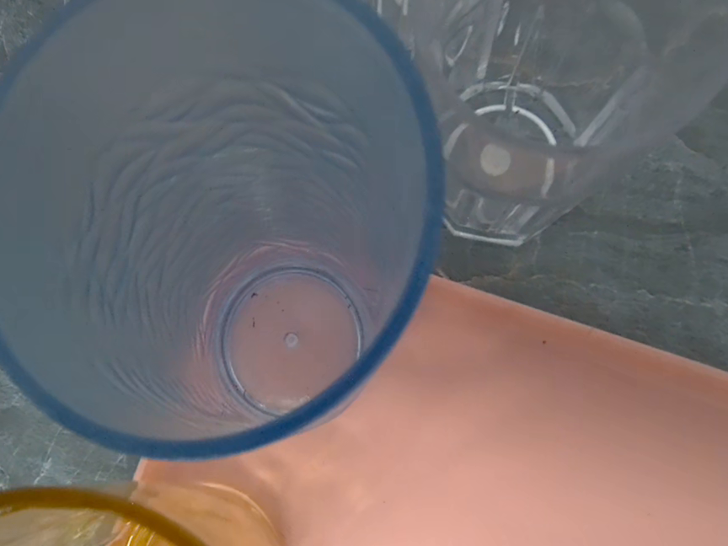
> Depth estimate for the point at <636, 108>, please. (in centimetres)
25.7 centimetres
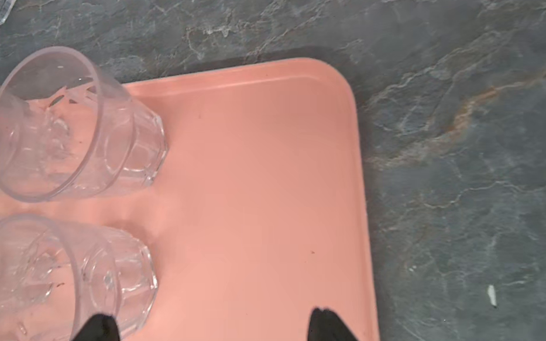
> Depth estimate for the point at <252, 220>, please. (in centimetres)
26.2 centimetres
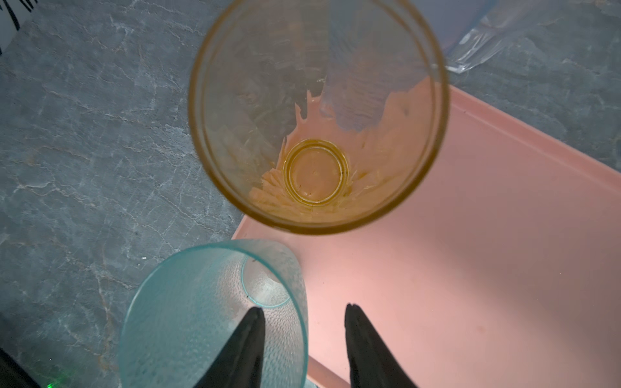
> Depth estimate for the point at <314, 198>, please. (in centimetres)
20.5 centimetres
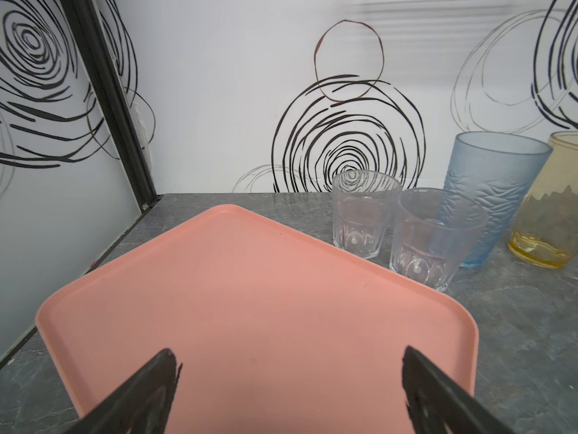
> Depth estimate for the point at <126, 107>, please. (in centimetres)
44.9 centimetres
